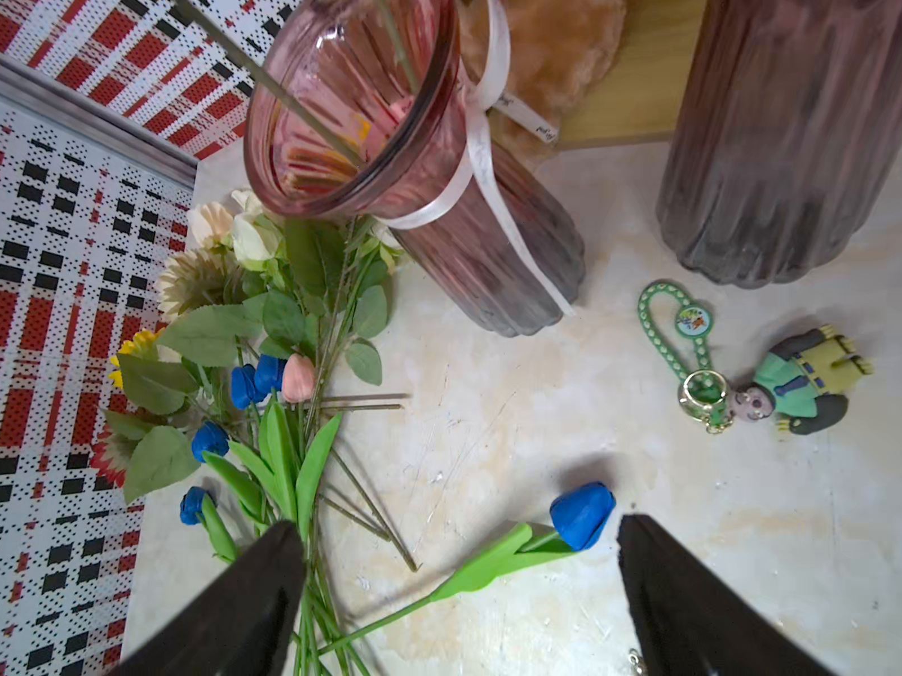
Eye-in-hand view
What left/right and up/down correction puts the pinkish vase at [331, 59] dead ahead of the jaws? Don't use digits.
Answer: left by six centimetres; up by eleven centimetres
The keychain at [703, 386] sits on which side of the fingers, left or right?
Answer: right
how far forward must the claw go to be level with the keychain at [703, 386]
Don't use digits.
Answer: fourteen centimetres
